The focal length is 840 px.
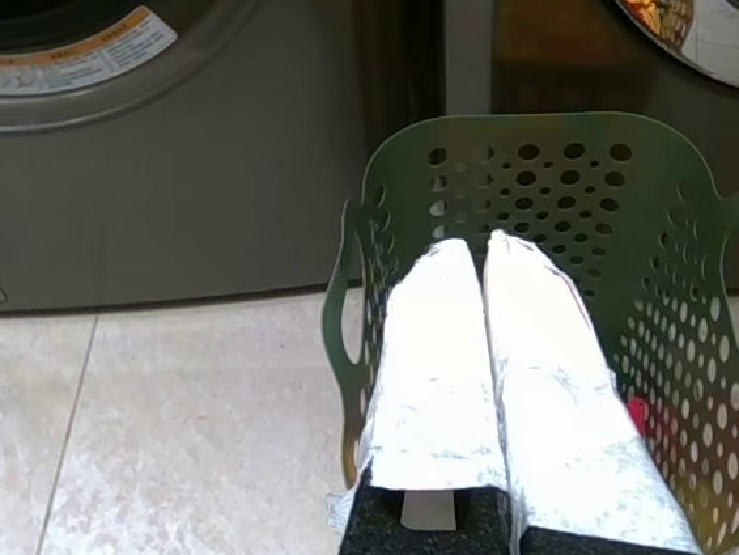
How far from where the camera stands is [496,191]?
0.79 metres

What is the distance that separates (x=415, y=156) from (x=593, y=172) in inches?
6.49

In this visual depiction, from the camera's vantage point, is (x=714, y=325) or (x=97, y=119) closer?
(x=714, y=325)

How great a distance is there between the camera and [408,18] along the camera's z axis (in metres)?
0.77

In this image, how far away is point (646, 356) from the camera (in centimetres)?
80.2

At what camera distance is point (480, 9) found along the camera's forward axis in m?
0.72

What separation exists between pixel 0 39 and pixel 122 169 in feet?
0.51

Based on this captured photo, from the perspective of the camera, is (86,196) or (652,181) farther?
(86,196)

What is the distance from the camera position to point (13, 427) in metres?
0.95

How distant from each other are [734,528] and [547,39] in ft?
1.38

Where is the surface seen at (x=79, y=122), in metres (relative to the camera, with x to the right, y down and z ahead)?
(-0.269, -0.144, 0.806)

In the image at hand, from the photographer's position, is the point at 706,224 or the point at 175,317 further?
the point at 175,317

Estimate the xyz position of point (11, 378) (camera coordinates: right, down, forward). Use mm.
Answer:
(-408, 116, 986)

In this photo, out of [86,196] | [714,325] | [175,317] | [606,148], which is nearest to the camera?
[714,325]

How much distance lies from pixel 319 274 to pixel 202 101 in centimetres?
26.9

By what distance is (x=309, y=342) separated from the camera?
98.8cm

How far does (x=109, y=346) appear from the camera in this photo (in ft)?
3.29

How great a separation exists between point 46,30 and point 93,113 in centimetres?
8.0

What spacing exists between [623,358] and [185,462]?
47.5 cm

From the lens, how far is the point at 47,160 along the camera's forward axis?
0.84m

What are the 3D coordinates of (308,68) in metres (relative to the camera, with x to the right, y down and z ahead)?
(-0.055, -0.189, 0.776)

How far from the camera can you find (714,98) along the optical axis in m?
0.75

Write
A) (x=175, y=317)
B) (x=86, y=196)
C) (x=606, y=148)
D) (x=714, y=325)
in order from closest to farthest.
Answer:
(x=714, y=325) < (x=606, y=148) < (x=86, y=196) < (x=175, y=317)
